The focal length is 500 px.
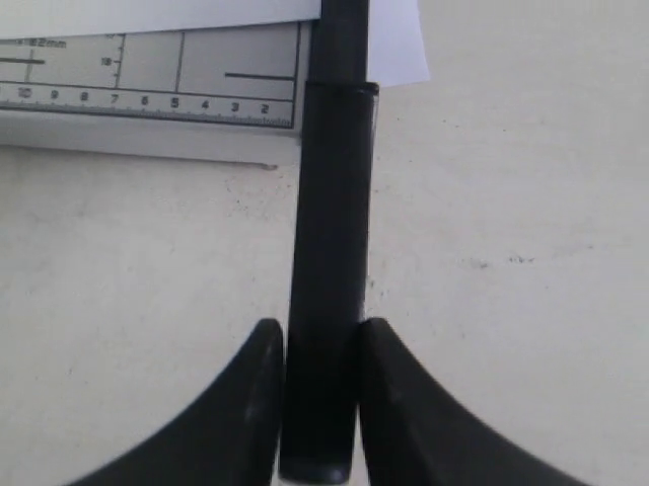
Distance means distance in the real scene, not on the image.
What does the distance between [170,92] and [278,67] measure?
0.124 ft

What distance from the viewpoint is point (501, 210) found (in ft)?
0.67

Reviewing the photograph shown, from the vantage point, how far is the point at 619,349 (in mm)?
193

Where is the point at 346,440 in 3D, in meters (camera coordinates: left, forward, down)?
(-0.005, 0.101, 0.044)

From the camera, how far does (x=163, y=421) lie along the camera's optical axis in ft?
0.62

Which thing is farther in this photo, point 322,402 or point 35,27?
point 35,27

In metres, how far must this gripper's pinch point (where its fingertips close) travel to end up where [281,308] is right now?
0.08

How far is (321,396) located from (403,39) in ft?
0.55

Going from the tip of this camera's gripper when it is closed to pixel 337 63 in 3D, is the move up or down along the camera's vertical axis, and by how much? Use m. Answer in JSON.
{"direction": "up", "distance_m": 0.068}

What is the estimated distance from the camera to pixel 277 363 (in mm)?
96

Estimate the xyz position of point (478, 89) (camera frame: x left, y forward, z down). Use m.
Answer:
(-0.066, 0.214, -0.056)

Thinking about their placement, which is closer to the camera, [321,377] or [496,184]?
[321,377]

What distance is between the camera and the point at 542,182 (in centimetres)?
20.6

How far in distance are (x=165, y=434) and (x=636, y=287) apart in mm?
193

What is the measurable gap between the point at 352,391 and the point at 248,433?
0.112 feet

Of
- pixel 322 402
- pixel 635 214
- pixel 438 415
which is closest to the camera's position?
pixel 438 415

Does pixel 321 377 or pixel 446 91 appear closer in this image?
pixel 321 377

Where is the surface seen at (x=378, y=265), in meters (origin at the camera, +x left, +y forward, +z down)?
(-0.022, 0.199, 0.018)

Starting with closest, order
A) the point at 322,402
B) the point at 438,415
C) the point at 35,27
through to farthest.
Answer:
the point at 438,415 < the point at 322,402 < the point at 35,27

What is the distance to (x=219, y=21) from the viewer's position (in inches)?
6.96

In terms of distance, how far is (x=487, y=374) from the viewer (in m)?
0.19

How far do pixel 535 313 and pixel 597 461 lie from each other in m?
0.06

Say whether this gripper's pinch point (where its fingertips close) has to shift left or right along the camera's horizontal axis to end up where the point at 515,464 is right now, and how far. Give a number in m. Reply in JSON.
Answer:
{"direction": "right", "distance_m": 0.025}

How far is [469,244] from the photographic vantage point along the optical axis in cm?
20.1

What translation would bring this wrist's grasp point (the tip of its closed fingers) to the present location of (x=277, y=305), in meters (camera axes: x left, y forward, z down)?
(0.017, 0.076, 0.001)

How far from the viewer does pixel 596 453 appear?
7.31 inches

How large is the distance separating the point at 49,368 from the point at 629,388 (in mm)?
220
